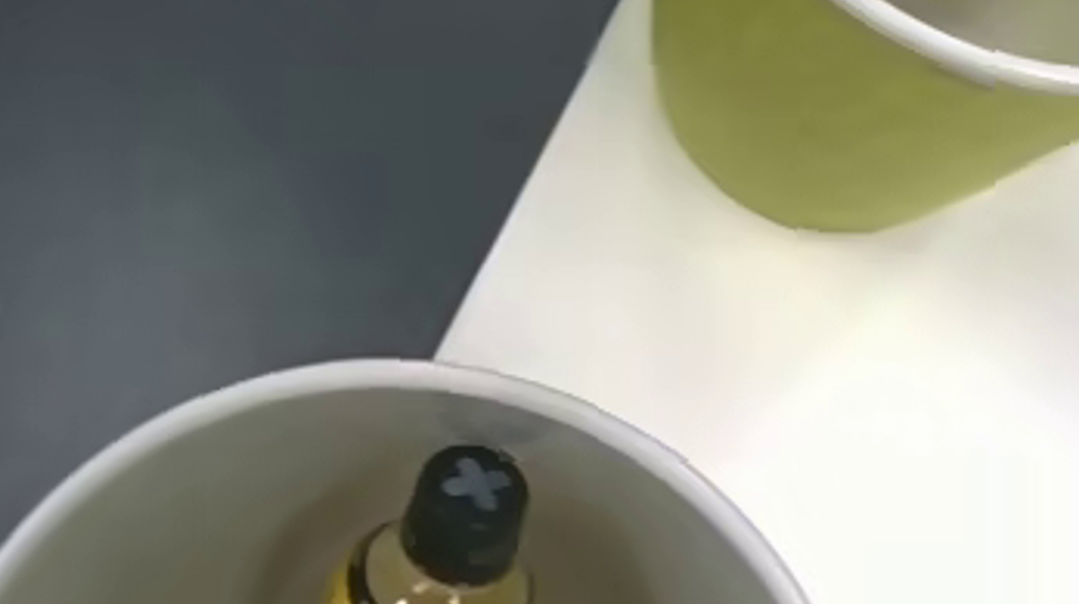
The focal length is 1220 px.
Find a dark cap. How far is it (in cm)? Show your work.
Location: (457, 512)
Endpoints: (447, 583), (481, 448)
Size in the image = sqrt((481 - 447)^2 + (583 - 448)^2) = 139 px
True size: about 3.6 cm
Depth = focal length * true size / size in the image = 1220 * 3.6 / 139 = 31.6 cm
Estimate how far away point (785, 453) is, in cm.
49.2
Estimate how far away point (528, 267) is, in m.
0.49
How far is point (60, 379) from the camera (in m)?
1.25
